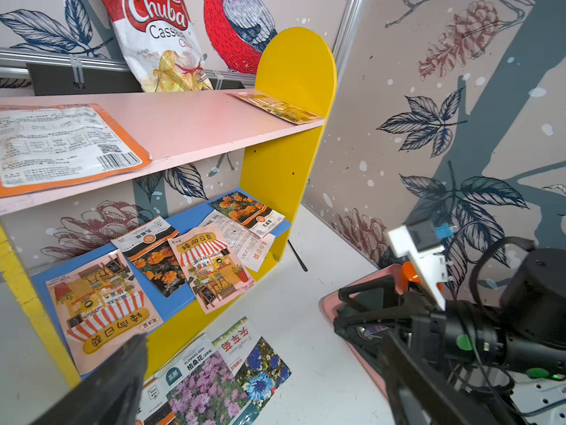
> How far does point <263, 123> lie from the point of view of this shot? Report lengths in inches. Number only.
15.1
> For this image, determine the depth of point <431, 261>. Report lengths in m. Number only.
0.280
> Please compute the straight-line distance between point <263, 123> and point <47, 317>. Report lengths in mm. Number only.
346
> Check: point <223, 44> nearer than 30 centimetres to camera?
nope
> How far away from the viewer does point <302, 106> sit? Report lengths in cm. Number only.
51.6
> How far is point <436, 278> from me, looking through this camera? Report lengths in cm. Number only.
28.0
